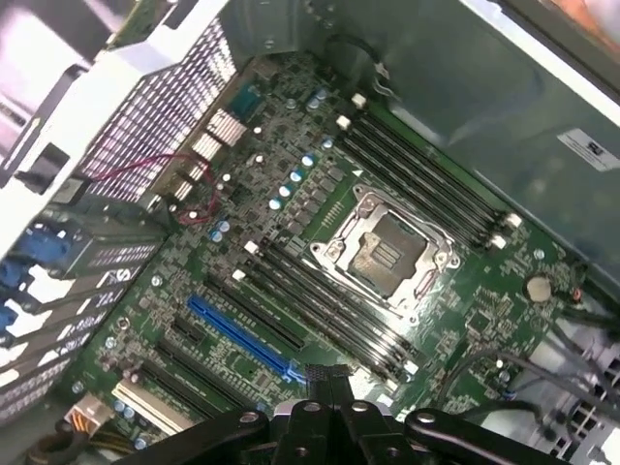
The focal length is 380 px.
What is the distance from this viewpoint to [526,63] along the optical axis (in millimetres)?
174

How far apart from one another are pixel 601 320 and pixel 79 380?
42.7cm

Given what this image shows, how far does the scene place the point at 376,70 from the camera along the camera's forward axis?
0.859ft

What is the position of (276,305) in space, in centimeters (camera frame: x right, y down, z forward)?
(-2.5, 5.3, 29.6)

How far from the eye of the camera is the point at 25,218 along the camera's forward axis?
142 millimetres

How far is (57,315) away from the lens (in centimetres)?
20.9

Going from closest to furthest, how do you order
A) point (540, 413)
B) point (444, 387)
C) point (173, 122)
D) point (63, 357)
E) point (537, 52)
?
point (537, 52)
point (173, 122)
point (63, 357)
point (444, 387)
point (540, 413)

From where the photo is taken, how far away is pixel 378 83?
27.6cm

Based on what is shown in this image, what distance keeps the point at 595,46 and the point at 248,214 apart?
224 mm

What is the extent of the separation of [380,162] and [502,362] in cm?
18.3

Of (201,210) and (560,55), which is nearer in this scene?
(560,55)

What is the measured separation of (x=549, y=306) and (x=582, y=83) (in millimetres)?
211

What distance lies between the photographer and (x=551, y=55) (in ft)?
0.50

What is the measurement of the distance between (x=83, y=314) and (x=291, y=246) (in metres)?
0.15

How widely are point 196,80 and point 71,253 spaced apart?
115 millimetres

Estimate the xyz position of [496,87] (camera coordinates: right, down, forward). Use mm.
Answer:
(99, -79, 200)

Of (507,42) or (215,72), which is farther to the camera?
(215,72)

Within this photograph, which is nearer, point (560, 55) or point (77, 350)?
point (560, 55)

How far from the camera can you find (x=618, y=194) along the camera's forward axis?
0.21m

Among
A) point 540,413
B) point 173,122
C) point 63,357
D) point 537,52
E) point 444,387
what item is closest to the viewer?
point 537,52

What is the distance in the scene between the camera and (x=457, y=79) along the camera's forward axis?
21.5cm

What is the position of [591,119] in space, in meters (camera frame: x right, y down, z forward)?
(0.132, -0.055, 0.177)

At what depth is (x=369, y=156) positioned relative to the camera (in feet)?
0.98
